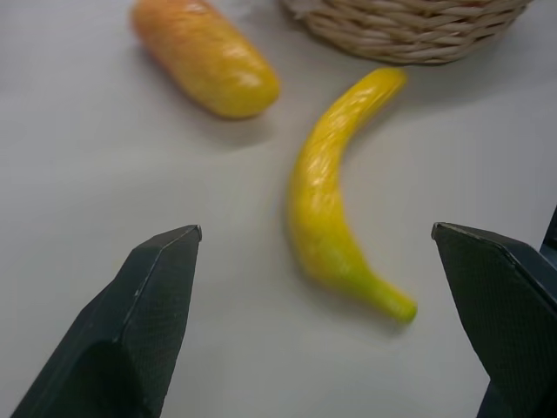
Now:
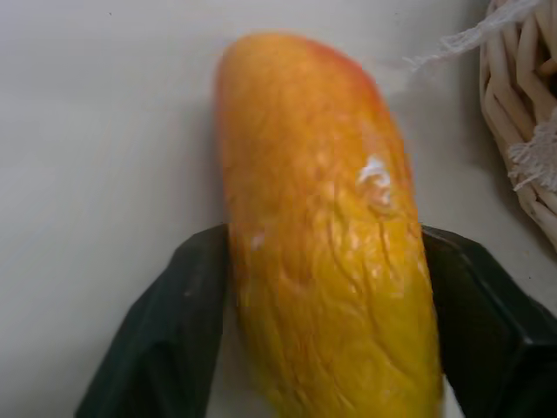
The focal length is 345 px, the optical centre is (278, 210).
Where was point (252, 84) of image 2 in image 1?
out of view
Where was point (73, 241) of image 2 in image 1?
[140, 86]
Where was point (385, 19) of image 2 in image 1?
out of view
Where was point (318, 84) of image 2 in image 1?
out of view
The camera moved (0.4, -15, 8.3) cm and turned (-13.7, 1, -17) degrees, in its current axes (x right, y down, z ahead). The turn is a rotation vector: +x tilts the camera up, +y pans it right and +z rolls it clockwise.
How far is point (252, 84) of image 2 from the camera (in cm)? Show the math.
Match in image 1: out of view, so can't triangulate
Depth by eye ≈ 7.6 cm
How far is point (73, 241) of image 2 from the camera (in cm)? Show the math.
Match in image 1: (140, 86)
Lens distortion: small
With the camera's turn undone = (140, 86) rotated by (13.7, -1, 17) degrees = (175, -62)
Disparity in y = -62 - 241 = -303 px
Pixels from centre = -62 - 210 = -272 px
Depth = (focal length · move down - pixels from centre · move ahead) / disparity = (345 · (-15) - (-272) · 8.3) / (-303) = (-5175 - (-2257.6)) / (-303) = -2917.4 / (-303) = 9.6 cm
